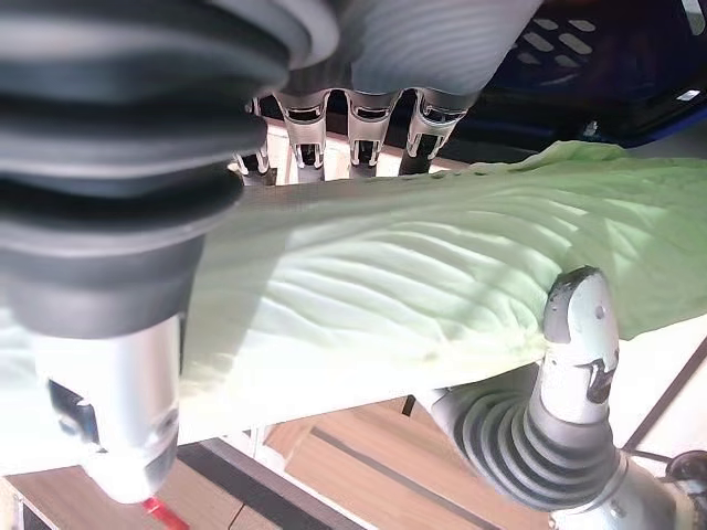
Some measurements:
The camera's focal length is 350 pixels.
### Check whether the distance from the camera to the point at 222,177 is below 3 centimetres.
No.

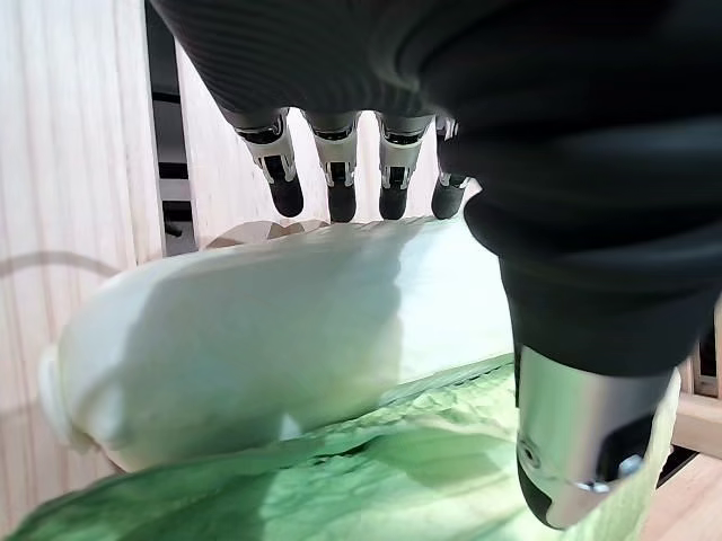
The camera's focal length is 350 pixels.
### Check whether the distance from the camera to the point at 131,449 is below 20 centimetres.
Yes.

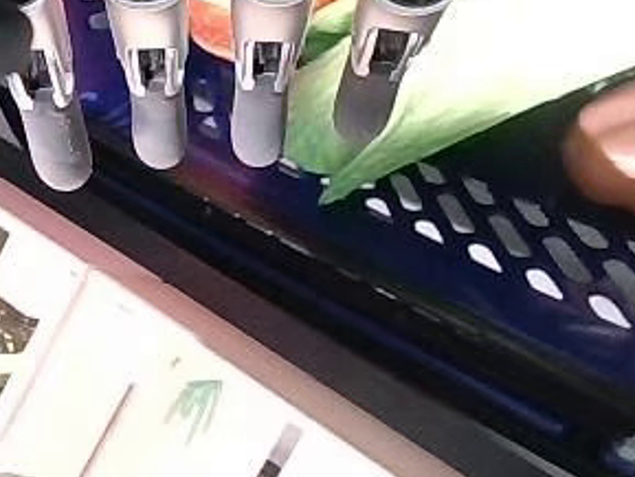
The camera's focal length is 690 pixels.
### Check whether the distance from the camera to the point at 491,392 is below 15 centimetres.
No.

